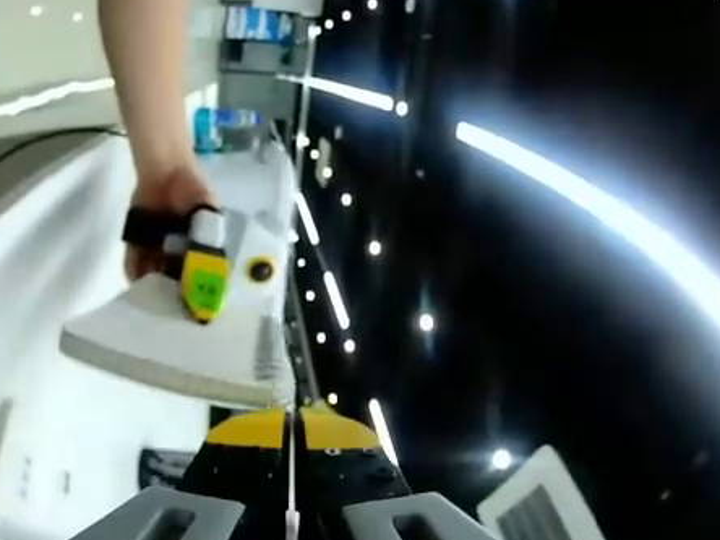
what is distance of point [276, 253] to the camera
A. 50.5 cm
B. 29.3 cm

B

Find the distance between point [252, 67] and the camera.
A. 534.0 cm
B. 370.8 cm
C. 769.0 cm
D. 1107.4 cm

A

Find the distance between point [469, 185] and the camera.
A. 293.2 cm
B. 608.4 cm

A

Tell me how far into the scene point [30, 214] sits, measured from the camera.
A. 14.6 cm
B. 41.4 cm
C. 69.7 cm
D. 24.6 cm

A

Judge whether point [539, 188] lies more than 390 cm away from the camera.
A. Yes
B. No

B

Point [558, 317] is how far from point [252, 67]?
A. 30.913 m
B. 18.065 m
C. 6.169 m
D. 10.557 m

C

